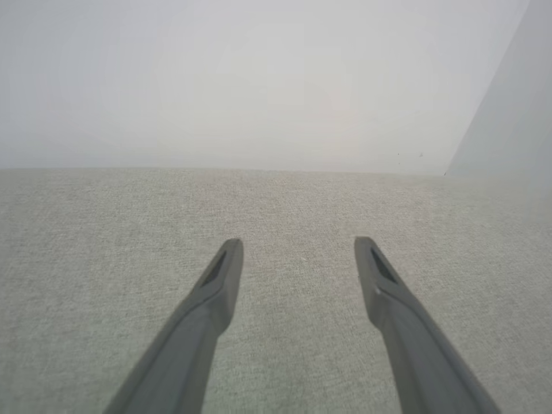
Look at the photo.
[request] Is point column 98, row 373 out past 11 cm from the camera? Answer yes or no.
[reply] Yes.
